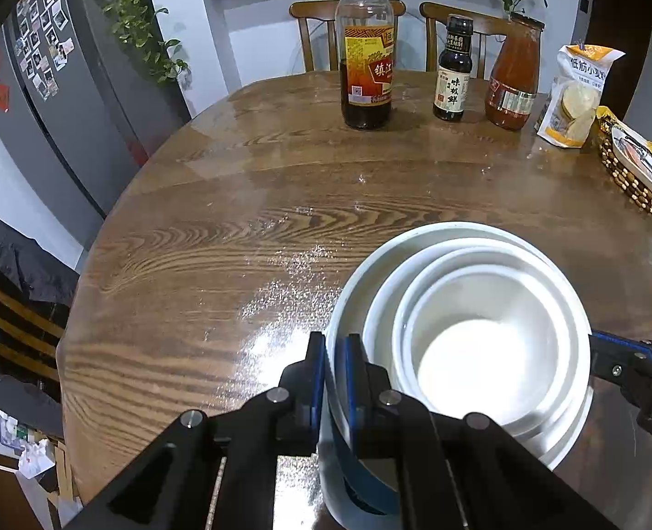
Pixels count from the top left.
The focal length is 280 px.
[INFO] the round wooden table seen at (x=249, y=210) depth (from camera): 26.4 centimetres
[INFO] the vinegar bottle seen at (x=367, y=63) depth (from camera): 24.3 centimetres
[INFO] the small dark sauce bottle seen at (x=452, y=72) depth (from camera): 26.6 centimetres
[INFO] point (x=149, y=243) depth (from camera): 25.9 centimetres
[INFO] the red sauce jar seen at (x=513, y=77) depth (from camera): 24.8 centimetres
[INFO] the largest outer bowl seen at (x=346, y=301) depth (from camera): 12.4 centimetres
